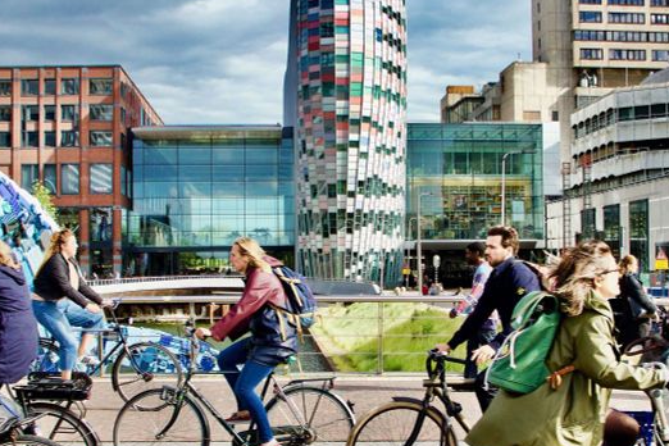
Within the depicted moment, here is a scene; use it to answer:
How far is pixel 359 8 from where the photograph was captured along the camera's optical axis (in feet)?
203

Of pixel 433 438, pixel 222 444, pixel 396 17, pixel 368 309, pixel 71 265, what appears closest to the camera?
pixel 433 438

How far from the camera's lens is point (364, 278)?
213 ft

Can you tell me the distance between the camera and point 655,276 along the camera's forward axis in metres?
50.9

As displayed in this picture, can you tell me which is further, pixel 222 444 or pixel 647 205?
pixel 647 205

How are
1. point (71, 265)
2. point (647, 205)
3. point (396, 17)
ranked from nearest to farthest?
point (71, 265)
point (396, 17)
point (647, 205)

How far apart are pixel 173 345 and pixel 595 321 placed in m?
11.8

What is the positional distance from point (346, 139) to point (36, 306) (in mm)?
53096

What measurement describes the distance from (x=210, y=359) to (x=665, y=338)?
17.2 ft

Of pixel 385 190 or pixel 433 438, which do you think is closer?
pixel 433 438

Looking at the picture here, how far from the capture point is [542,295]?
4426 mm

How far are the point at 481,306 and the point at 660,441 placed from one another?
2725 mm

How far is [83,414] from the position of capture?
8.72 m

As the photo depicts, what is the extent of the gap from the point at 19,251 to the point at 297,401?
36.0 feet

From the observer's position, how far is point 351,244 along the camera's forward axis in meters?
64.6

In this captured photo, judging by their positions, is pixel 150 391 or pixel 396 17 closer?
pixel 150 391

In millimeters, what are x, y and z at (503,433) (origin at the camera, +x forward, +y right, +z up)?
(4314, 717, -896)

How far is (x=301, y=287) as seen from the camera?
777cm

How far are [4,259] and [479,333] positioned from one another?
11.1 feet

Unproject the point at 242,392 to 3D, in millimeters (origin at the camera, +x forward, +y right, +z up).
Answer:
(7483, -667, -1240)

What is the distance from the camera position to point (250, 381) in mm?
7452

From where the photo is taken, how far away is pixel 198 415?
7.62 metres

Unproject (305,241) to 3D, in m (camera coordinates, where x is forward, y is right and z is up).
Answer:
(65.55, -1.82, -1.19)
